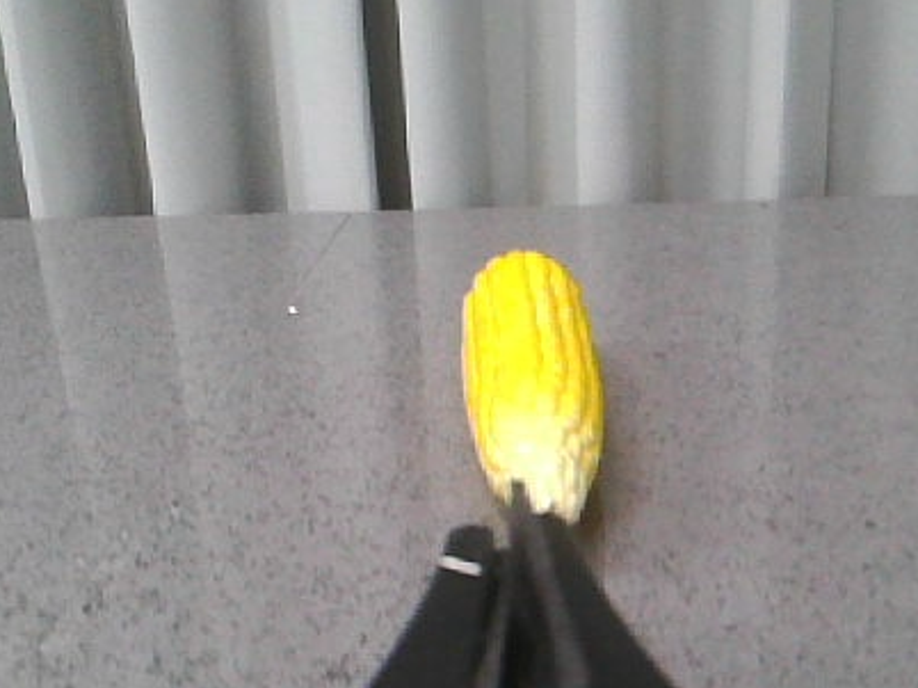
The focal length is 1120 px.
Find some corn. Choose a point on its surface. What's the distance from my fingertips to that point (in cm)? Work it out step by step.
Where the fingertips would meet: at (521, 607), depth ≈ 11.7 cm
Corn: at (533, 378), depth ≈ 36.1 cm
Ahead = object depth − fingertip depth = 36.1 − 11.7 = 24.4 cm
Right of the fingertips ≈ 1.0 cm
Down from the fingertips ≈ -0.6 cm
Total distance = √(ahead² + right² + down²) = √(24.4² + 1.0² + (-0.6)²) = 24.4 cm
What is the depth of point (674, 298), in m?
0.56
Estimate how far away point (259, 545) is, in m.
0.35
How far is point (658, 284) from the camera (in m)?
0.59
